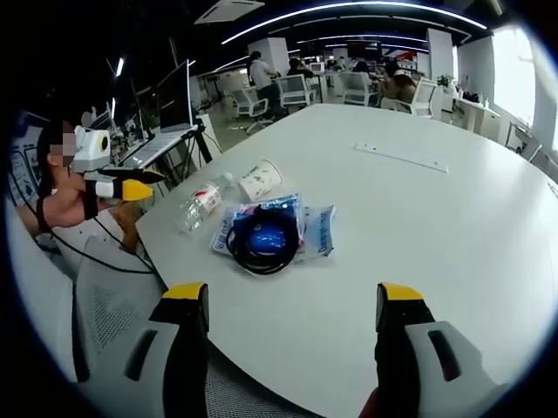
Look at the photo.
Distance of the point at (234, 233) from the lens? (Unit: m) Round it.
about 0.30 m
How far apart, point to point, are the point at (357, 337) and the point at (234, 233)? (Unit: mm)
about 246 mm
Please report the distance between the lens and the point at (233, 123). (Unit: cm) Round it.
about 395 cm
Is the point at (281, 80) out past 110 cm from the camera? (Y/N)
Y
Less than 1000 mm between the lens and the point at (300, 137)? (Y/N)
Y
